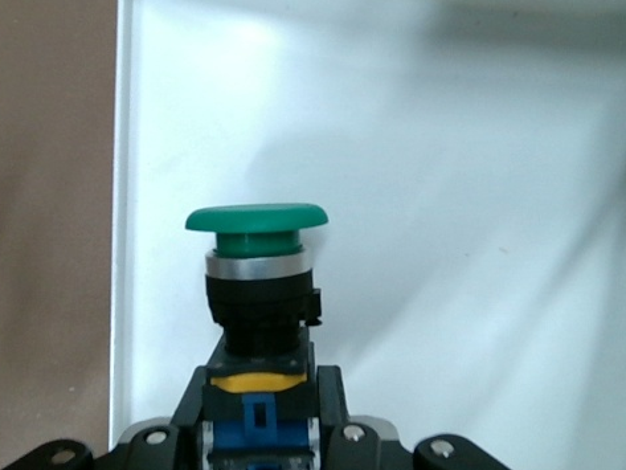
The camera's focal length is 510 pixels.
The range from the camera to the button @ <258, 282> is 0.131 m.
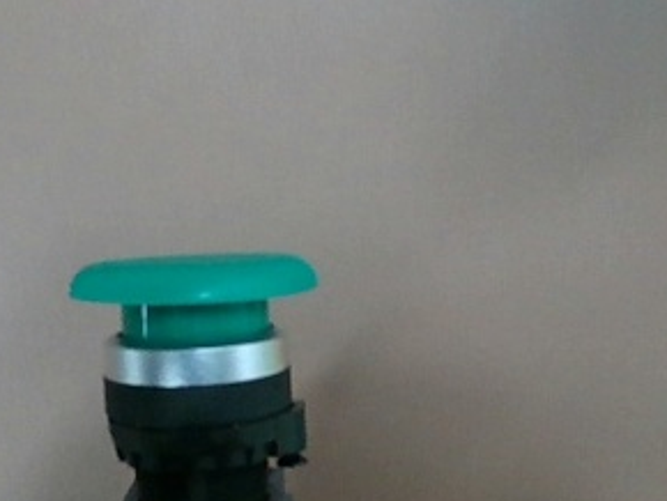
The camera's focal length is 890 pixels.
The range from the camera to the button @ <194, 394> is 0.127 m.
